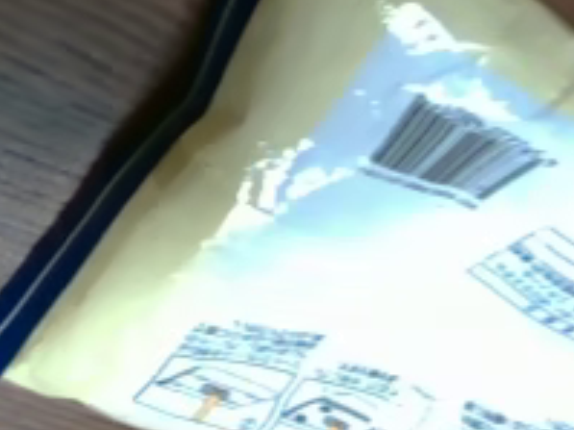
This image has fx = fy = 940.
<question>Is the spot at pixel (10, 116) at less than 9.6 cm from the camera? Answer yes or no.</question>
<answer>No.</answer>
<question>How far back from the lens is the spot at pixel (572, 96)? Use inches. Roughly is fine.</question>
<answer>7 in.</answer>
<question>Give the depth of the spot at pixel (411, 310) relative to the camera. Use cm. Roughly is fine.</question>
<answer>20 cm.</answer>
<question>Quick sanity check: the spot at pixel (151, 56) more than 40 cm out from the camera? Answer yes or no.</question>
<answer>No.</answer>
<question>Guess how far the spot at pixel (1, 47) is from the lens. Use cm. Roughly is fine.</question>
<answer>17 cm.</answer>
